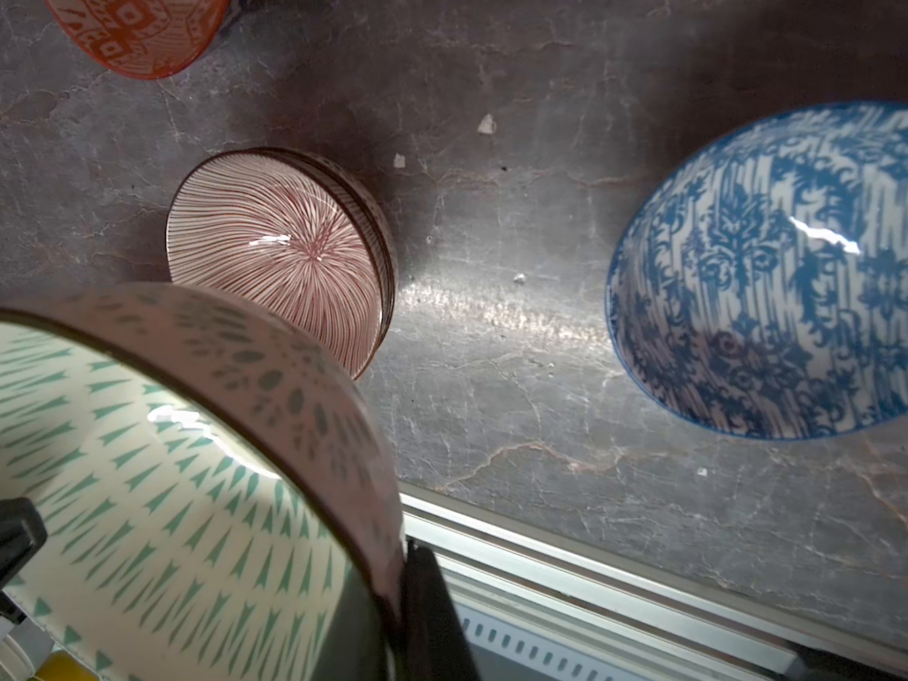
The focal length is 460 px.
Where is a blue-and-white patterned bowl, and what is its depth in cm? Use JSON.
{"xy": [824, 268], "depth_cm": 19.0}
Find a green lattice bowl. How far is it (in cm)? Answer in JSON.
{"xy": [173, 421], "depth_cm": 14.5}
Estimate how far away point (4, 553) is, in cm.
11.0
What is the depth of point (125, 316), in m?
0.073
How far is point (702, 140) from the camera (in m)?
0.198
